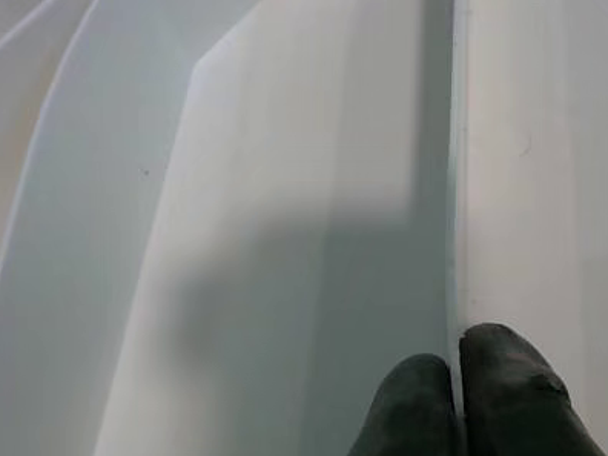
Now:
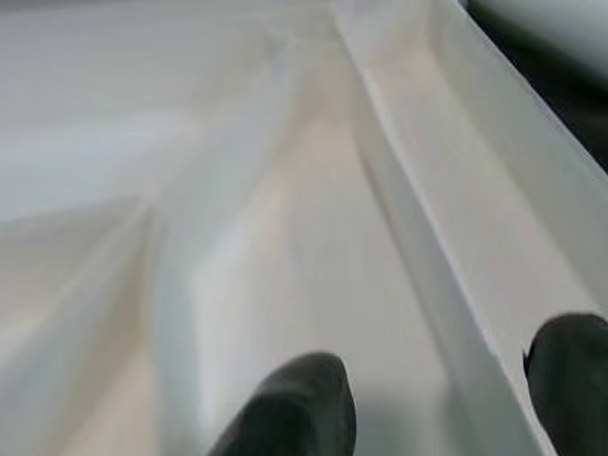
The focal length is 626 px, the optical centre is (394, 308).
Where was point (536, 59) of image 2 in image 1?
out of view
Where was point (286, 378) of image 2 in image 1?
on the gripper
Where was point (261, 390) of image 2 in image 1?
on the gripper
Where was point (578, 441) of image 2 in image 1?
on the gripper
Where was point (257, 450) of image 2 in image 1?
on the gripper
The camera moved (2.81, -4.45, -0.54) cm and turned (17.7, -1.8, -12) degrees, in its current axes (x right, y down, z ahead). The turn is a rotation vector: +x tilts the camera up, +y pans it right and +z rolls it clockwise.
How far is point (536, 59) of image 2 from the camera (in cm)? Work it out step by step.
Match in image 1: out of view, so can't triangulate
Depth ≈ 28.1 cm
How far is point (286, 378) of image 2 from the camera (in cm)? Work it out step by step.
Match in image 1: it moves with the camera, so can't triangulate
Depth ≈ 8.7 cm
